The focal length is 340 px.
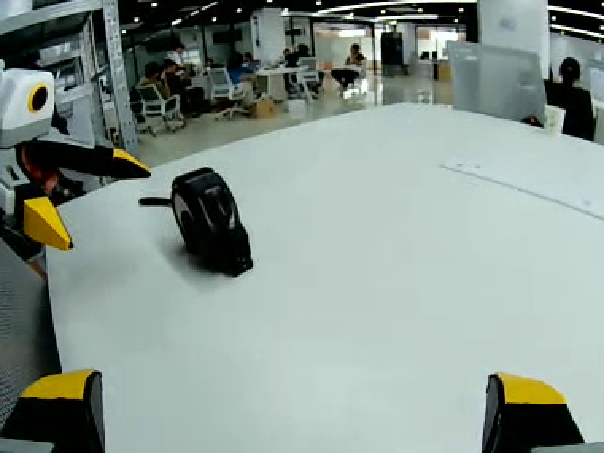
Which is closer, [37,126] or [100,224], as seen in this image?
[37,126]

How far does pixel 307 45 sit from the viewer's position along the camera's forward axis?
5.069 m

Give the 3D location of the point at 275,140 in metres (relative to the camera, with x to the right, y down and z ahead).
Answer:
(-0.058, -0.191, 0.731)

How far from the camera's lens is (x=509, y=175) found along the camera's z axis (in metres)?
0.475

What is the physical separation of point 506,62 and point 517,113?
0.208 metres

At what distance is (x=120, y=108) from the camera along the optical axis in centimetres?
93.6

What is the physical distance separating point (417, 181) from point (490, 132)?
42.1 cm

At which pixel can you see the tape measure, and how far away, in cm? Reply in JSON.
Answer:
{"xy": [210, 220], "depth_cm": 29.5}

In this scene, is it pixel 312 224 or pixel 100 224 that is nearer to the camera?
pixel 312 224

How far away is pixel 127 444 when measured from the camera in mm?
155

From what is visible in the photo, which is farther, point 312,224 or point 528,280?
point 312,224

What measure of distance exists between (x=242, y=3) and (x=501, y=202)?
19.816ft

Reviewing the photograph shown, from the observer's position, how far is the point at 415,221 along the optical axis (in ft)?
1.213

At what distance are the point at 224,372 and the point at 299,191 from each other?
298 mm

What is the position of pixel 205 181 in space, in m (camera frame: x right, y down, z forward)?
(-0.091, -0.041, 0.306)

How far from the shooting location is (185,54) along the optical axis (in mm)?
4891

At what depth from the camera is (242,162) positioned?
1.979ft

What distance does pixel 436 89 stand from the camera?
15.435ft
